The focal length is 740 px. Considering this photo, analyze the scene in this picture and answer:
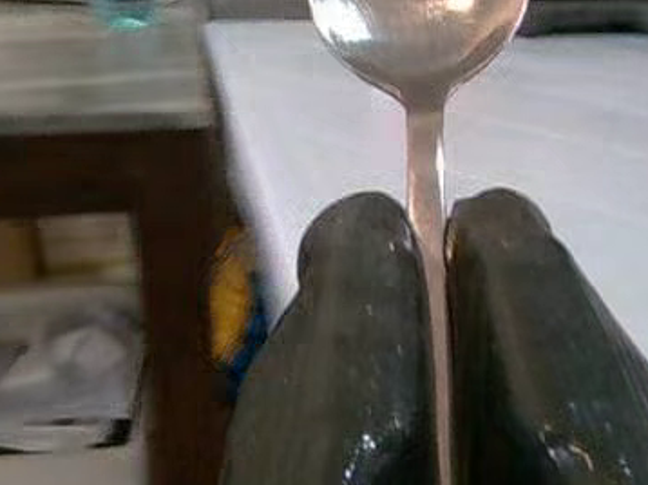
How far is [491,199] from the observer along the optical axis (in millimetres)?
96

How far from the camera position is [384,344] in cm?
6.6

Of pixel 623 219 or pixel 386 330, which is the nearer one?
pixel 386 330

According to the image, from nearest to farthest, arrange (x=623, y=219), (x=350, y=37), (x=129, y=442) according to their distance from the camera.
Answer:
(x=350, y=37)
(x=623, y=219)
(x=129, y=442)

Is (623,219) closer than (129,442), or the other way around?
(623,219)

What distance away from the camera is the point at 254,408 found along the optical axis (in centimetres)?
6.5

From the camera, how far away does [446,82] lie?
0.118m

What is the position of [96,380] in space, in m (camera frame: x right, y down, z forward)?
(-0.287, 0.173, 0.957)

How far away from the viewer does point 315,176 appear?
411 millimetres

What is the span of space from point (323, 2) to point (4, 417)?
0.909 m

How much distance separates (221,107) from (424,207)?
0.461m

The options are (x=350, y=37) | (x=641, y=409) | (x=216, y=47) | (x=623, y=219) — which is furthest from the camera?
(x=216, y=47)

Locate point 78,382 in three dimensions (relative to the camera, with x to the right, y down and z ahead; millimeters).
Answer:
(-309, 175, 953)

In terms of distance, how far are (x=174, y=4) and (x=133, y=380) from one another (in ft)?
1.563

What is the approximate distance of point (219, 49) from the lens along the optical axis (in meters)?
0.686

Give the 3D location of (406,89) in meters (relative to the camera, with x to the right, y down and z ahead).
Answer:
(0.014, -0.026, 0.120)

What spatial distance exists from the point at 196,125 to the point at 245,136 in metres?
0.075

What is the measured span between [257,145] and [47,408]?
61.2 cm

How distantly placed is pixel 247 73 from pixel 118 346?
52.0cm

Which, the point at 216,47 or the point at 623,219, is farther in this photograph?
the point at 216,47

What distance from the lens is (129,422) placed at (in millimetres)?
932

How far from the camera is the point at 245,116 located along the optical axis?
0.507 metres

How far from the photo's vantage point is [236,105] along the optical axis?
529mm
